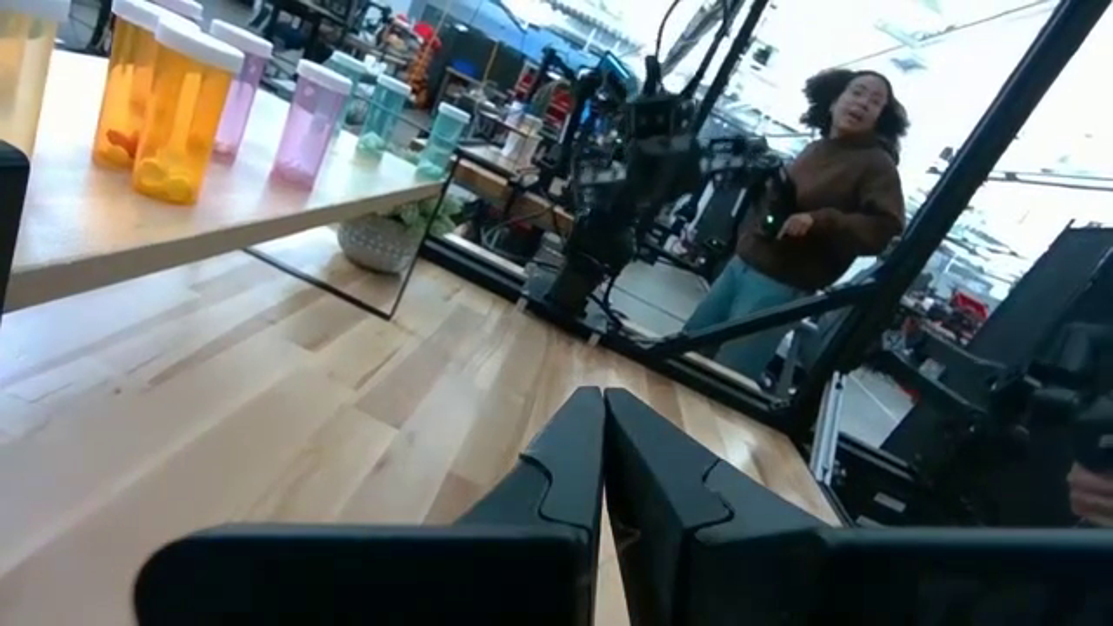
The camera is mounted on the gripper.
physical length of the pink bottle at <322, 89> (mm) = 58
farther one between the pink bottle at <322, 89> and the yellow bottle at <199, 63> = pink bottle
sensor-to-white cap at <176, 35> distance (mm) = 188
